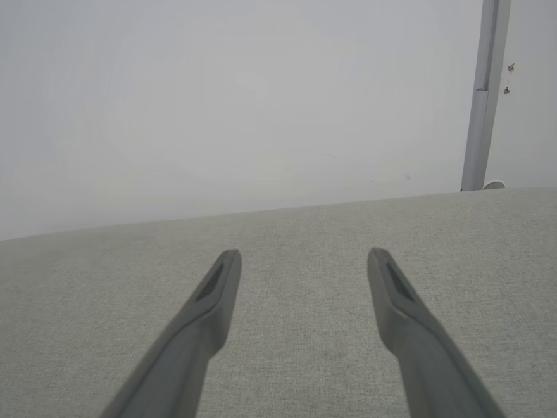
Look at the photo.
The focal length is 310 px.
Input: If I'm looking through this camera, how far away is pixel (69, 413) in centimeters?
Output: 24.7 centimetres
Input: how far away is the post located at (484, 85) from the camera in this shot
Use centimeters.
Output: 54.2 centimetres
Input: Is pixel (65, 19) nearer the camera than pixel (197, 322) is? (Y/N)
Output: N
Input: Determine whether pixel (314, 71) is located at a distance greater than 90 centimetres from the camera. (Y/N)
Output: N
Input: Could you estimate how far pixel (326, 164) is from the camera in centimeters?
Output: 59.6 centimetres
